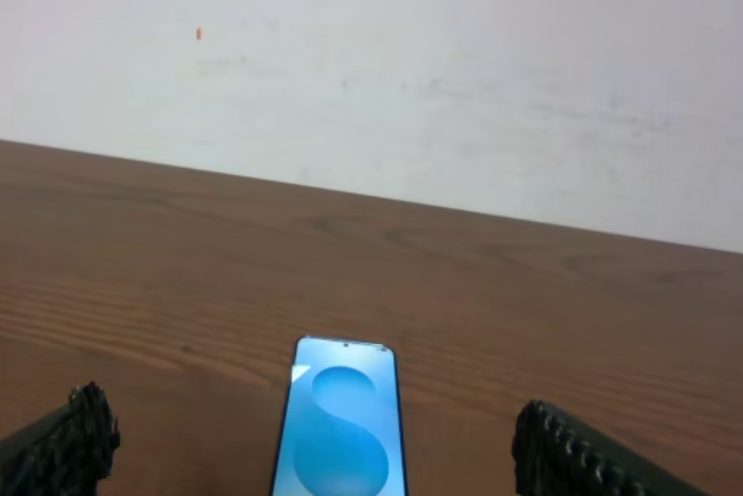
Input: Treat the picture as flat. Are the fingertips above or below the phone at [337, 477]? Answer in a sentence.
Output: The fingertips appear above the phone at [337, 477] in the picture.
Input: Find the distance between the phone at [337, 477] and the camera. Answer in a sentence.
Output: It's roughly 10 in from the lens.
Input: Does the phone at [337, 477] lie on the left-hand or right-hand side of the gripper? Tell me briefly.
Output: From what I can see, right.
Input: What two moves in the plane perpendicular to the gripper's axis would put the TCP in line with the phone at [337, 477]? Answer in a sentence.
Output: It's 1 in right and 6 in down in the gripper's frame.
